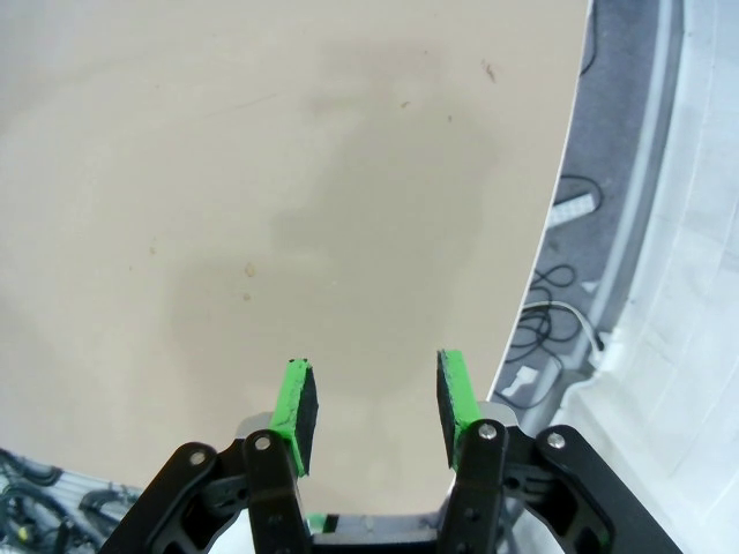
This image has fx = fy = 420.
What's the z-distance of point (81, 346) from the camera?
[a] 312mm
[b] 461mm
[c] 143mm
[d] 211mm
[a]
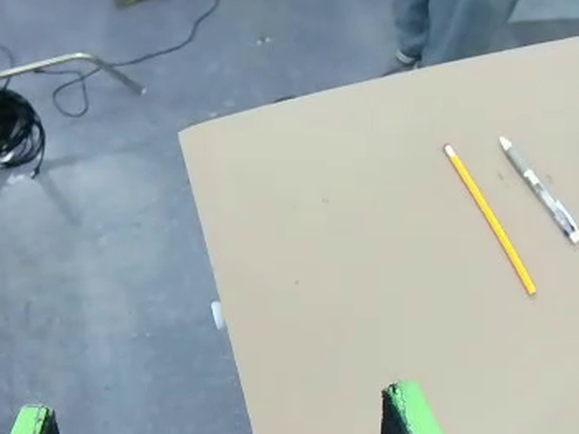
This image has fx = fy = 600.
What's the z-distance of the pencil @ (489, 218) from the camera?
[a] 365mm
[b] 590mm
[b]
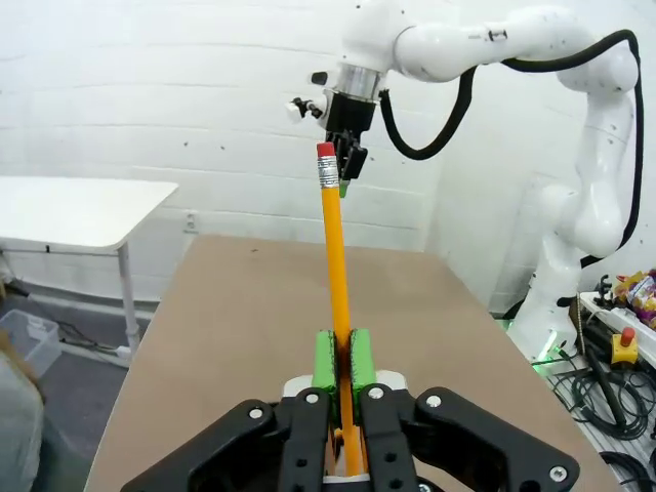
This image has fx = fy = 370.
What's the z-distance of point (543, 57) from the camera?
[a] 492mm
[b] 266mm
[a]
